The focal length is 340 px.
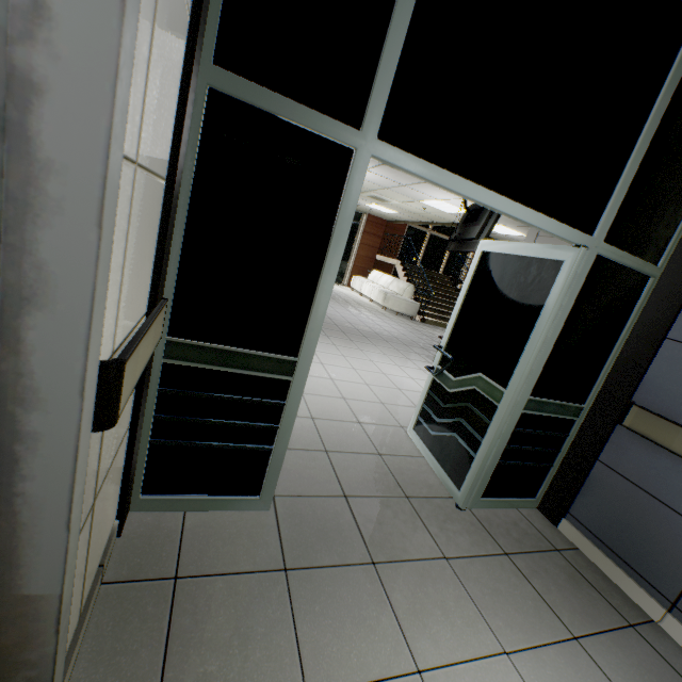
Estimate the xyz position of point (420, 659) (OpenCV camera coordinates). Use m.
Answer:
(0.35, 1.39, 1.49)

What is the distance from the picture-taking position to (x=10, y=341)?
0.60m

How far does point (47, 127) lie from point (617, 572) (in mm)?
3462

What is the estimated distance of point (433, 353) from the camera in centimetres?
748

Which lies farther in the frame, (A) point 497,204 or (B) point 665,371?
(B) point 665,371

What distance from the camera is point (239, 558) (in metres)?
1.68

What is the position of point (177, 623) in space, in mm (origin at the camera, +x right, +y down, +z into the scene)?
(-649, 1122, 1353)

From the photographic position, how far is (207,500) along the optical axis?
6.15 ft

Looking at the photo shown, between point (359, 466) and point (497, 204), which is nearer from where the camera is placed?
point (497, 204)

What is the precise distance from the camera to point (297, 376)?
70.3 inches

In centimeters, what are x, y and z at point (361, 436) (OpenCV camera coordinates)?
(19, 89, 317)

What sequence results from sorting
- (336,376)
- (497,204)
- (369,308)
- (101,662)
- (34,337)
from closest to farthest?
1. (34,337)
2. (101,662)
3. (497,204)
4. (336,376)
5. (369,308)

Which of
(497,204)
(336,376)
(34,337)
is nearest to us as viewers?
(34,337)

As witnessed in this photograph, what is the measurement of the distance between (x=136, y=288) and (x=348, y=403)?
115 inches

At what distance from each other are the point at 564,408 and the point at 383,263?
13841mm

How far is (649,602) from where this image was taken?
6.94ft

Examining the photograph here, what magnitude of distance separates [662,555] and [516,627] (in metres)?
1.15

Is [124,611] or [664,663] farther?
[664,663]

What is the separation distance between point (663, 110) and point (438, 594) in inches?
116

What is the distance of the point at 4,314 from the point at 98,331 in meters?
0.14

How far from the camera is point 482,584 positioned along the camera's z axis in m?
1.96

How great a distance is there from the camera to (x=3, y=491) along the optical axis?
2.24 ft

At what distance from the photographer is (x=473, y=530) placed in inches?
93.9
